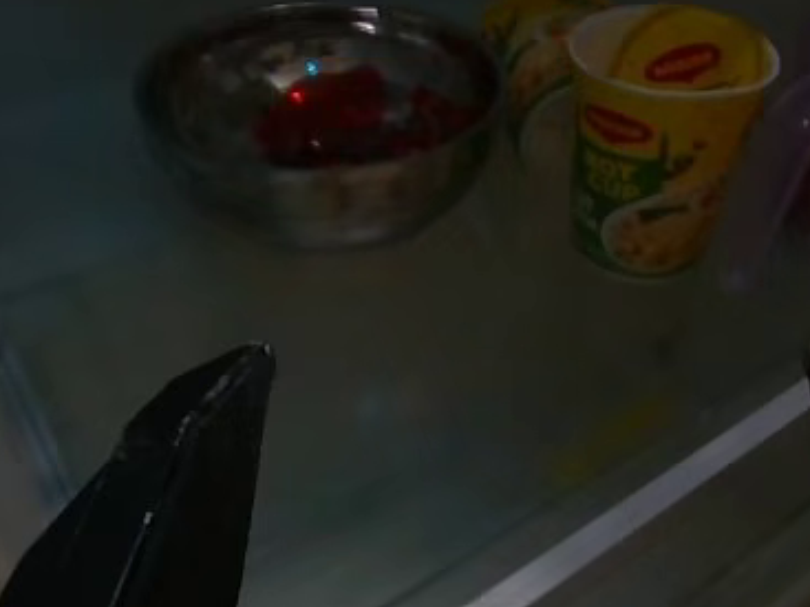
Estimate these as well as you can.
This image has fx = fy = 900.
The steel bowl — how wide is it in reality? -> 164 millimeters
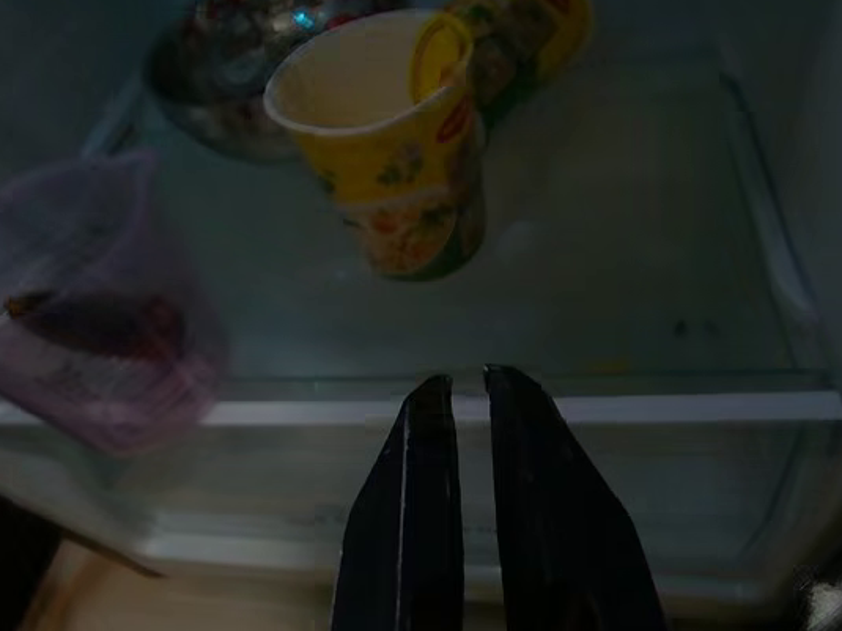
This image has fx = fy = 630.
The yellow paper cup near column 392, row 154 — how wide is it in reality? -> 77 millimeters
